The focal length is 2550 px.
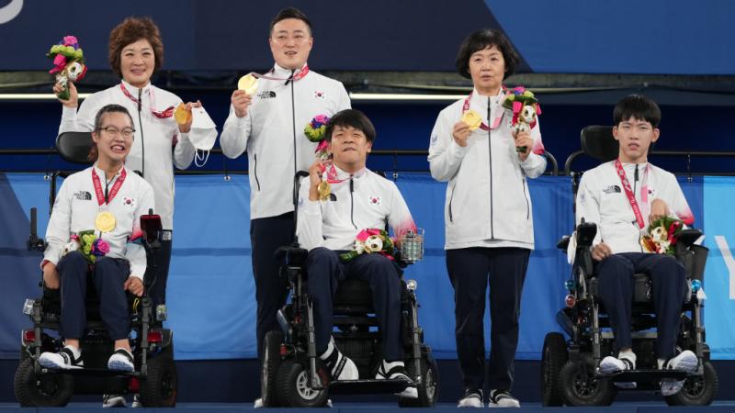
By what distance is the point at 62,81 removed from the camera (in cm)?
1239

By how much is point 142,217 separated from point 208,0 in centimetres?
517

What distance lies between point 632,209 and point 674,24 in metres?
4.37

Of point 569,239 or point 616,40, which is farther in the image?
point 616,40

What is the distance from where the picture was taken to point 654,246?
39.8 feet

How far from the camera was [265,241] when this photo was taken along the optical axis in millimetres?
12320

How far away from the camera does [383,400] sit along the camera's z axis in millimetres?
15141

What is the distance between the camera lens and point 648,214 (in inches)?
490

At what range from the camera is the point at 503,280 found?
12164 mm

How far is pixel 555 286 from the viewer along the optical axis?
1503cm

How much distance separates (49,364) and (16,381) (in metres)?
0.41

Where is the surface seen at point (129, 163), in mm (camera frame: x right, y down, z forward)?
(-1175, -210, 12547)

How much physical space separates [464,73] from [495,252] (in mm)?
1125

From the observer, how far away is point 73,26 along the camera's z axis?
16.5 meters

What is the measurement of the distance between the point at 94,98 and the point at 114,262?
1541mm

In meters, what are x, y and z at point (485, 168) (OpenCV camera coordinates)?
(0.57, -0.18, 12.23)

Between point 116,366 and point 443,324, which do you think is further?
point 443,324

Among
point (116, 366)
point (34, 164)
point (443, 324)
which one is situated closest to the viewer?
point (116, 366)

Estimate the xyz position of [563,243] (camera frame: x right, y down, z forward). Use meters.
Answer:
(0.96, 0.18, 12.52)

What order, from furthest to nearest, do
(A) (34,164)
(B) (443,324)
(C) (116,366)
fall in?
1. (A) (34,164)
2. (B) (443,324)
3. (C) (116,366)

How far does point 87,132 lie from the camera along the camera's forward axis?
12.5m

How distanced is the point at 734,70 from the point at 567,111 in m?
2.74

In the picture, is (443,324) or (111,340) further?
(443,324)
